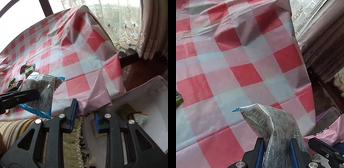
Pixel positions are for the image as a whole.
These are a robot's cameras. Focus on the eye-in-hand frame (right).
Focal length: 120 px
Question: Compared with the red-and-white checked cloth at (x=230, y=55), is pixel (x=334, y=138) farther from the camera?
Answer: no

Question: Compared with pixel (x=185, y=132), is pixel (x=306, y=33) farther from the camera?
Answer: yes

Question: Compared with pixel (x=271, y=163), is pixel (x=269, y=66) farther from the camera?
Answer: yes

Question: Compared with pixel (x=315, y=81), is pixel (x=213, y=68) farther from the camera?
Answer: no

